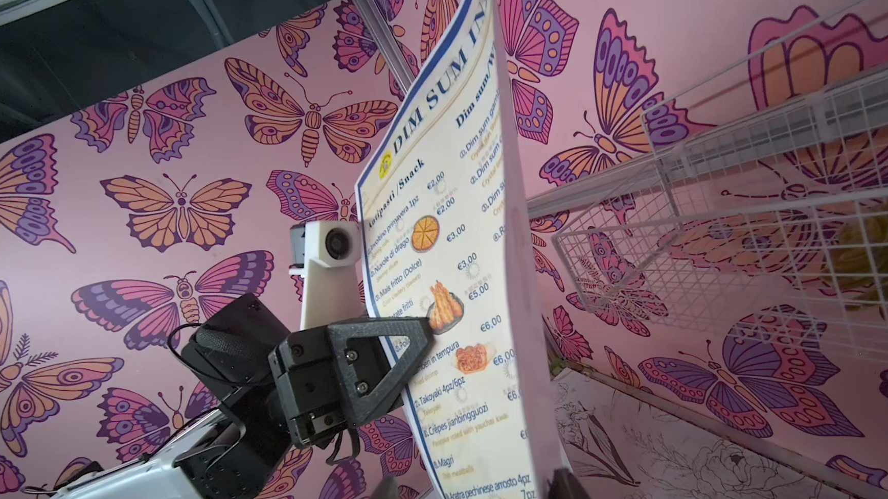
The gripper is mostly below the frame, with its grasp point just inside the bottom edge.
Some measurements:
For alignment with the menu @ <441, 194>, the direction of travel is left.
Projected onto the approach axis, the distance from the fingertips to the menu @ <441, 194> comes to 13.6 cm.
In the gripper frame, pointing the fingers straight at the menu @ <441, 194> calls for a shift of 2.1 cm left and 5.0 cm up.
